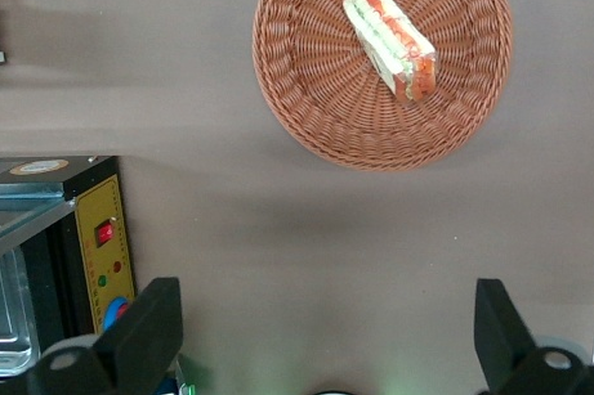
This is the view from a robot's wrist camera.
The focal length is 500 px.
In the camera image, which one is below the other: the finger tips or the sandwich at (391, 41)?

The finger tips.

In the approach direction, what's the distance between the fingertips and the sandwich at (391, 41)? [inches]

Approx. 14.4 in.

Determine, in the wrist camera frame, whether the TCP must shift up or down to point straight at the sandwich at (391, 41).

Up.

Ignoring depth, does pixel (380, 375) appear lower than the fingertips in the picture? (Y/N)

Y.

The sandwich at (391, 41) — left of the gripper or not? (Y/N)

N.

